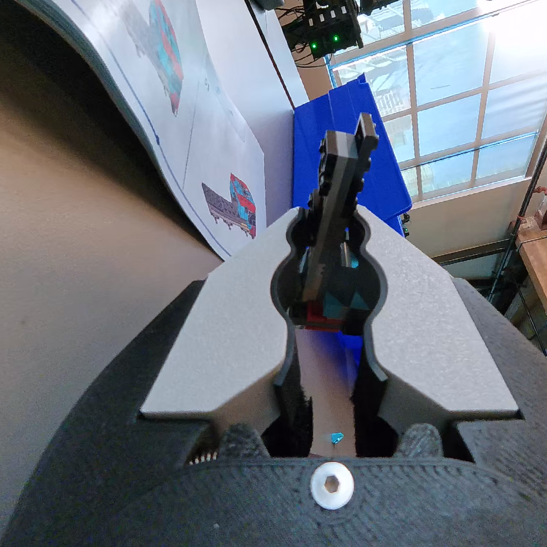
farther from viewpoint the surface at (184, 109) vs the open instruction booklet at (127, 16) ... The surface at (184, 109).
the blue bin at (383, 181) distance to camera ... 11.2 inches.
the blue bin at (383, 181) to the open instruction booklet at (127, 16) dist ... 8.7 inches.
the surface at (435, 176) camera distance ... 161.1 inches.
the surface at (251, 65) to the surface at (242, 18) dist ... 2.0 inches.
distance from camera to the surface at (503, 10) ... 90.8 inches.
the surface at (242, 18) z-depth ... 12.7 inches.
